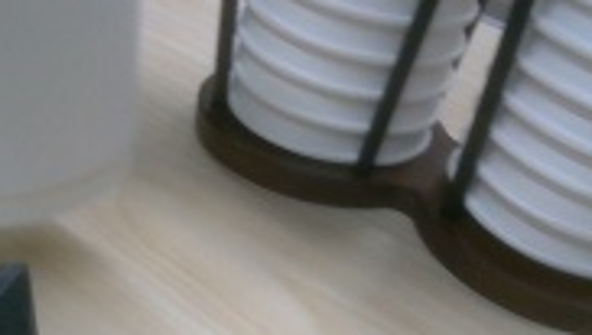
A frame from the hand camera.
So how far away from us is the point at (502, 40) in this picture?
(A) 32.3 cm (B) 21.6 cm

B

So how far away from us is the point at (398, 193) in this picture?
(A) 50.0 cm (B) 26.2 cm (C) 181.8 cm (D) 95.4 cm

B

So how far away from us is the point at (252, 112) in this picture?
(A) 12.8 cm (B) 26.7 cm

B

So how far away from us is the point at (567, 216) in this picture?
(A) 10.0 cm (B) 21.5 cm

B

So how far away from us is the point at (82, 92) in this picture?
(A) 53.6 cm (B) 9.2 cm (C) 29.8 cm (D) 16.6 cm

D

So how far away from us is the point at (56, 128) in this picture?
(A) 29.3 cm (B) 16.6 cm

B

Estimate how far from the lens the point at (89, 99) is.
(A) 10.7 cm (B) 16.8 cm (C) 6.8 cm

B

